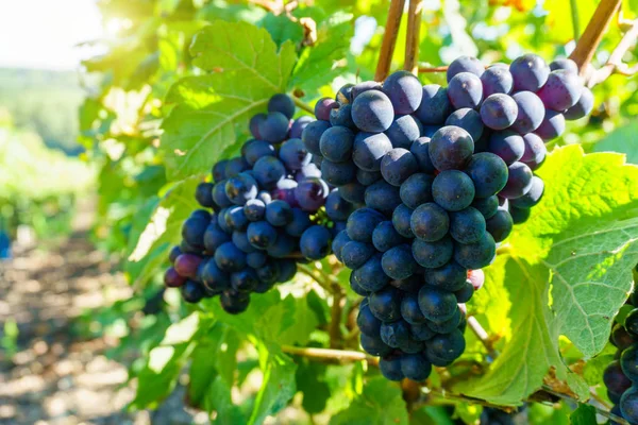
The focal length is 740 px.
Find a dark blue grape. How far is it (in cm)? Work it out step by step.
Position in the image: (487, 173)
Edge pixels: (482, 152), (491, 194)
Apparent span = sqrt((491 - 482)**2 + (194 - 152)**2) = 43 px
Actual span ~ 1.6 cm
Distance = focal length * actual span / apparent span = 740 * 1.6 / 43 = 27.5 cm
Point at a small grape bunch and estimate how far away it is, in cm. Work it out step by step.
Position in the image: (256, 216)
Edge pixels: (197, 301), (312, 120)
Apparent span = sqrt((312 - 197)**2 + (301 - 120)**2) = 214 px
Actual span ~ 10.2 cm
Distance = focal length * actual span / apparent span = 740 * 10.2 / 214 = 35.3 cm
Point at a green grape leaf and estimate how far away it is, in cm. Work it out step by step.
Position in the image: (221, 94)
Edge pixels: (167, 174), (265, 30)
Apparent span = sqrt((265 - 167)**2 + (174 - 30)**2) = 174 px
Actual span ~ 8.9 cm
Distance = focal length * actual span / apparent span = 740 * 8.9 / 174 = 37.9 cm
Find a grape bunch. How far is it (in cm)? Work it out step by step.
Position in the image: (436, 192)
Edge pixels: (369, 352), (493, 65)
Apparent span = sqrt((493 - 369)**2 + (352 - 65)**2) = 313 px
Actual span ~ 12.3 cm
Distance = focal length * actual span / apparent span = 740 * 12.3 / 313 = 29.1 cm
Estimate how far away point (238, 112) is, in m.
0.384
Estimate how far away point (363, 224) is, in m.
0.290
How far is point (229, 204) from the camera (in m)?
0.356
